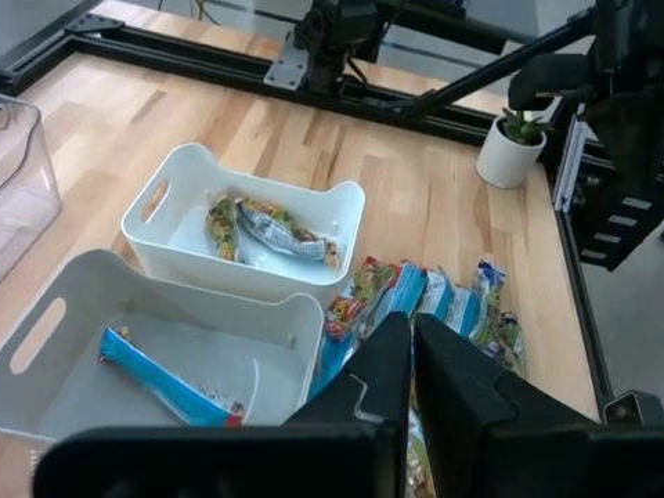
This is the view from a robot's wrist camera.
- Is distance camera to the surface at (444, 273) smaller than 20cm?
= no
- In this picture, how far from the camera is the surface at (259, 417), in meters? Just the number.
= 0.362
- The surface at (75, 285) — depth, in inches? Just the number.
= 13.8
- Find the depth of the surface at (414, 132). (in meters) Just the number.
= 0.670
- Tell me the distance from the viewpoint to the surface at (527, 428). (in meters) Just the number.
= 0.054
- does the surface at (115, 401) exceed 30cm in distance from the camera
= yes
